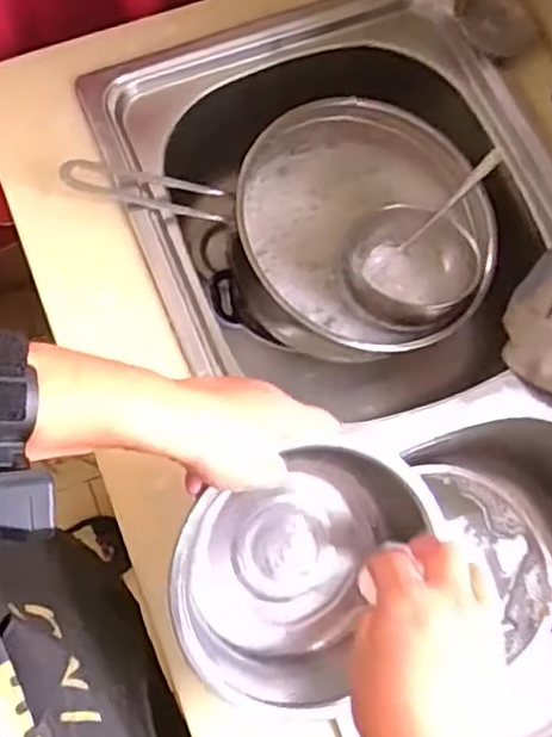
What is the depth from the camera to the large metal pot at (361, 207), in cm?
74.2
